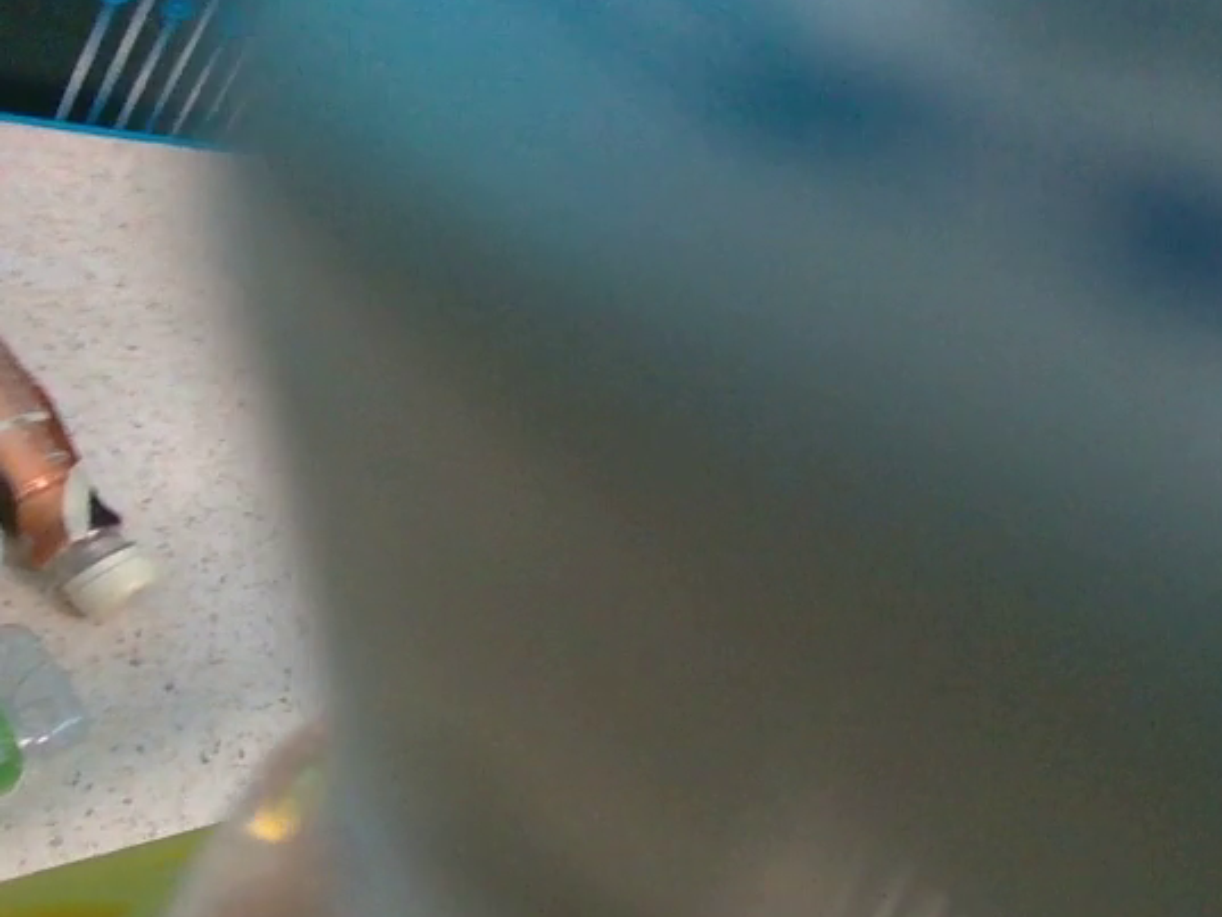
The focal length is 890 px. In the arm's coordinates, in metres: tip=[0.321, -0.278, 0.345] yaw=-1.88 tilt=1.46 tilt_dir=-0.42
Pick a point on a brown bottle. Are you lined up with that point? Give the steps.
Brown bottle: at (51, 499)
Going straight down, the gripper lands: below the picture
Offset right in the picture ≈ -0.118 m
Offset up in the picture ≈ 0.238 m
Picture right, in the arm's axes = (cos(yaw), sin(yaw)) = (cos(-1.88), sin(-1.88)) = (-0.304, -0.953)
Picture up, in the arm's axes = (-sin(yaw), cos(yaw)) = (0.953, -0.304)
Move = offset right × picture right + offset up × picture up = -0.118 × (-0.304, -0.953) + 0.238 × (0.953, -0.304) = (0.263, 0.040) m
Target = tip + move = (0.321, -0.278) + (0.263, 0.040) = (0.584, -0.238) m
Distance to move = √(0.263² + 0.040²) = 0.266 m
Lined up (within 0.02 m)? 0.266 ≥ 0.02, so no
